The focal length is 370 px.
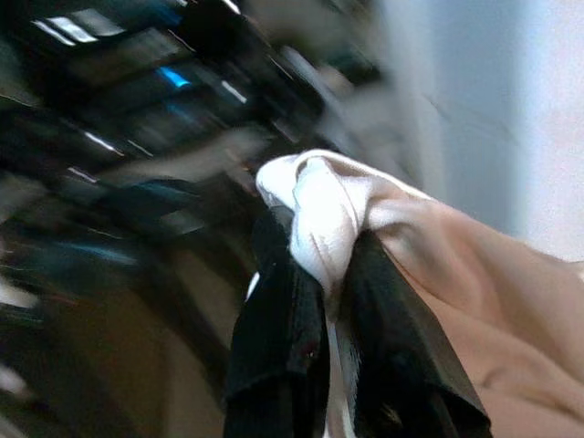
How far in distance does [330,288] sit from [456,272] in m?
0.04

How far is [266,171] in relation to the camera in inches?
4.01

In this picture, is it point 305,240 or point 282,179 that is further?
point 282,179

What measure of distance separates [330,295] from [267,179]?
0.132ft

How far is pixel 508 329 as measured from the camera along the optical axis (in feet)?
0.29

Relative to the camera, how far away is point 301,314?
0.06 meters

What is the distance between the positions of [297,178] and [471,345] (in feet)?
0.18

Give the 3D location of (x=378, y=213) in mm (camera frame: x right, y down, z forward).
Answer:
(19, 0, 80)

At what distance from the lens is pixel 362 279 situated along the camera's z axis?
67 millimetres

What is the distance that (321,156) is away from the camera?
0.09 meters

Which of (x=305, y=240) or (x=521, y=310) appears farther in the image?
(x=521, y=310)

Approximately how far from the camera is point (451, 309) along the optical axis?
8.7 cm

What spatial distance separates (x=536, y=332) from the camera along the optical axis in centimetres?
8.8

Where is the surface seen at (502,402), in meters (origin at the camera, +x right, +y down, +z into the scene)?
(0.045, 0.040, 0.079)

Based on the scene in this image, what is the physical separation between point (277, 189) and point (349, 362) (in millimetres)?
42

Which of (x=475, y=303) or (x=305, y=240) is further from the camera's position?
(x=475, y=303)

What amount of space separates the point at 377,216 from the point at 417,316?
0.95 inches

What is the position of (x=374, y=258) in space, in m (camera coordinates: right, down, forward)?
(0.016, 0.008, 0.070)

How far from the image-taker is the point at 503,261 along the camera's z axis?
0.305ft

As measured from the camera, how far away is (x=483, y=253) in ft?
0.30

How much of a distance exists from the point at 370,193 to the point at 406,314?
0.03 m
